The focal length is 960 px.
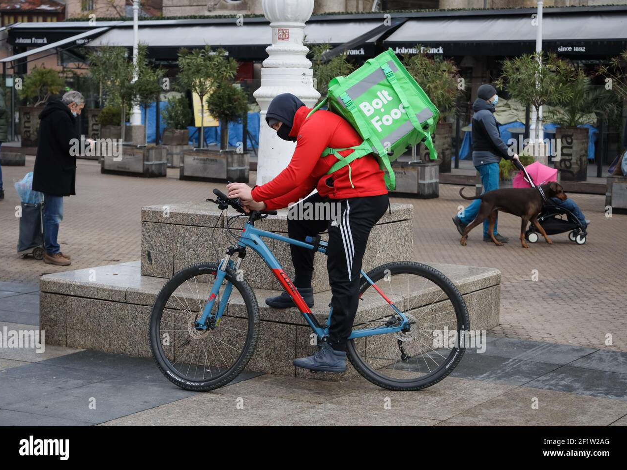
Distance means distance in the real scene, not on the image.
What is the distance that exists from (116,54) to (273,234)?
60.0 feet

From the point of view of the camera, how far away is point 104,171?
2157 centimetres

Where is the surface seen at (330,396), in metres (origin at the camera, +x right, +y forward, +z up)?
(0.09, 5.43, -0.91)

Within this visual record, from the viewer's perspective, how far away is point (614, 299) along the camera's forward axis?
8842 millimetres

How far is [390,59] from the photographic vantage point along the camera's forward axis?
553cm

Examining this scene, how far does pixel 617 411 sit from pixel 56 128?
6.57 metres

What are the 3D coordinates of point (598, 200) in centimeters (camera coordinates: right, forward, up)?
(524, 1765, 64)

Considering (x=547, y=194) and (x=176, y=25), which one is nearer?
(x=547, y=194)

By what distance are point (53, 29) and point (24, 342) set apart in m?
27.8

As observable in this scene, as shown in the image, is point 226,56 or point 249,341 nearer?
point 249,341

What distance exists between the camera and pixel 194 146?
2258 cm

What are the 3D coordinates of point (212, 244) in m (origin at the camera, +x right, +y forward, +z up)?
(-0.69, 6.60, -0.07)

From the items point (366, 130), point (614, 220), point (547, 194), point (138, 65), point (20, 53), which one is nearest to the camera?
point (366, 130)

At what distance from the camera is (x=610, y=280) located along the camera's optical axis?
9865 mm

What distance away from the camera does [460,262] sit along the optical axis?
10.7m

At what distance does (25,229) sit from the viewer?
10370 mm

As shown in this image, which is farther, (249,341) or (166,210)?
(166,210)

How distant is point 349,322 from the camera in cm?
538

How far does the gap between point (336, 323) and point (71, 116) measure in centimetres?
555

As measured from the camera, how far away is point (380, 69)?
5457mm

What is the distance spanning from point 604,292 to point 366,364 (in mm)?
4422

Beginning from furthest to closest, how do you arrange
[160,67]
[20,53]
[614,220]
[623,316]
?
[20,53] → [160,67] → [614,220] → [623,316]
